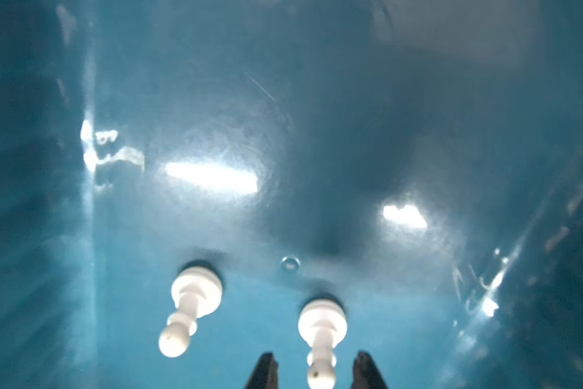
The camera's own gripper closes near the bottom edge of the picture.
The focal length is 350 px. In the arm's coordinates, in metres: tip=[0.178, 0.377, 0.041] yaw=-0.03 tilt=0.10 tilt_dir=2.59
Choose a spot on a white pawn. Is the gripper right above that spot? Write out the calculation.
White pawn: pixel (198, 284)
Going straight down, the gripper lands at: (314, 314)
Offset right in the image: about -0.037 m
Offset up in the image: about 0.010 m
Image right, in the arm's axes = (cos(yaw), sin(yaw)) = (cos(-0.03), sin(-0.03)) = (1.000, -0.030)
Image up, in the arm's axes = (-sin(yaw), cos(yaw)) = (0.030, 1.000)
Move = offset right * image right + offset up * image up = -0.037 * (1.000, -0.030) + 0.010 * (0.030, 1.000) = (-0.037, 0.011) m
Target = tip + move = (0.178, 0.377) + (-0.037, 0.011) = (0.141, 0.388) m
Distance to move = sqrt((-0.037)^2 + 0.011^2) = 0.039 m
Lined up (within 0.02 m)? 0.039 >= 0.02, so no
